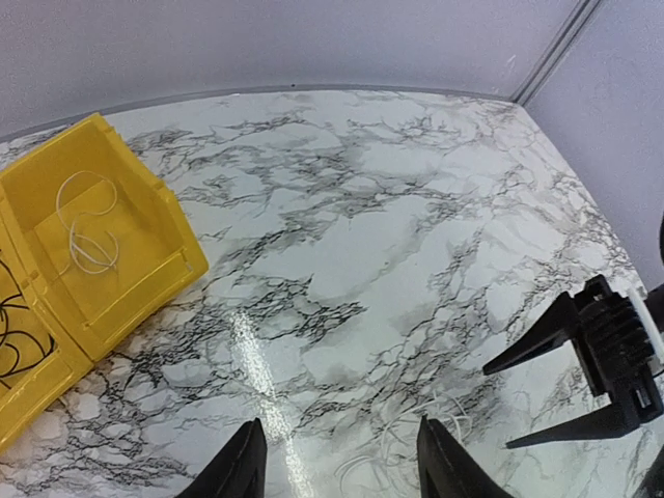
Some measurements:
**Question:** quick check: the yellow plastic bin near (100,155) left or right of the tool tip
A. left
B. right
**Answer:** A.

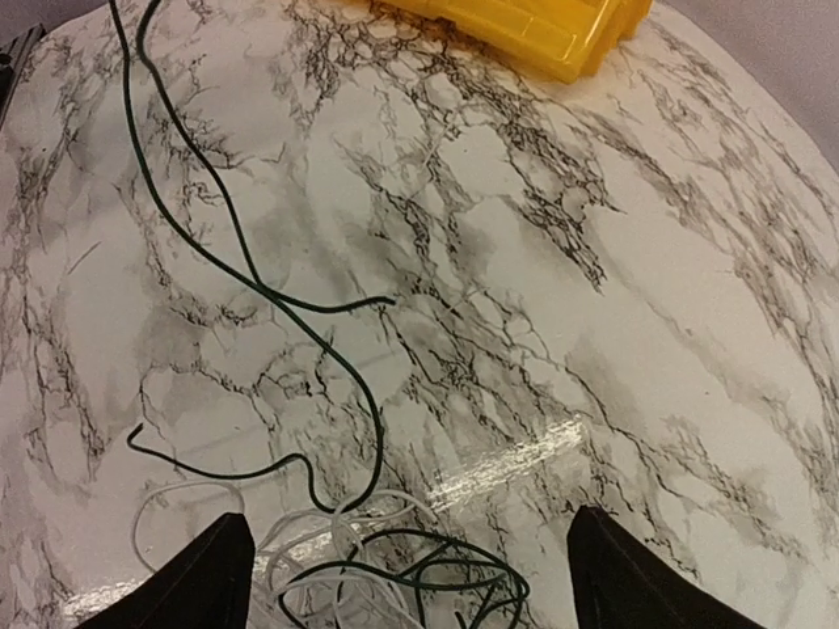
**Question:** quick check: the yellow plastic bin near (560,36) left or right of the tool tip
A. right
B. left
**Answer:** A.

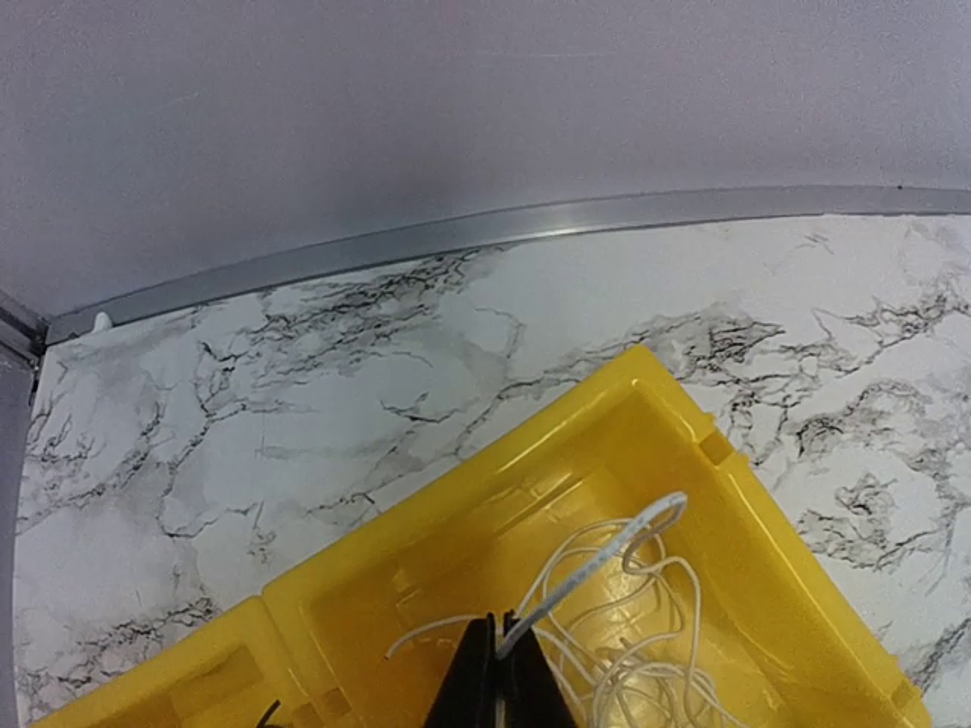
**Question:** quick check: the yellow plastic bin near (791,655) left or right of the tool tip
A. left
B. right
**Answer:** B.

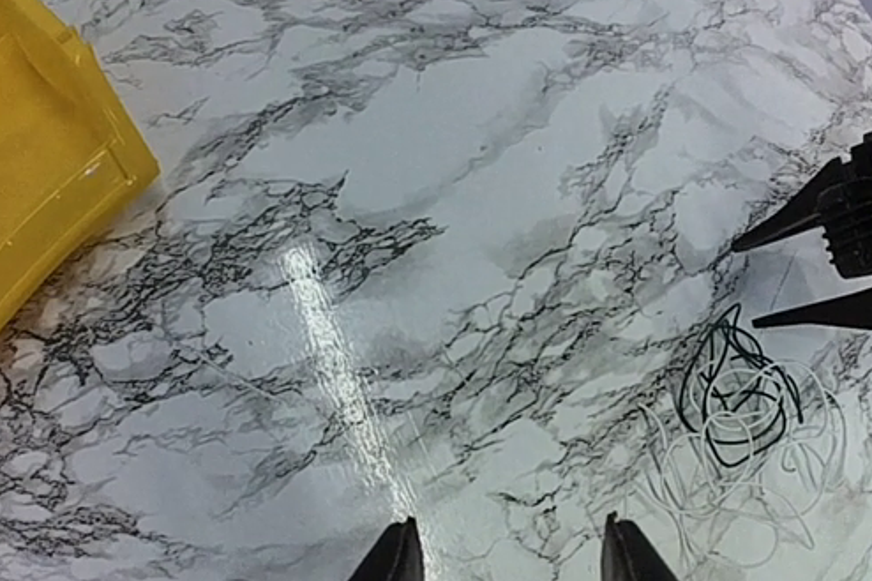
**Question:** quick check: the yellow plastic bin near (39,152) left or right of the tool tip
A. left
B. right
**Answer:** A.

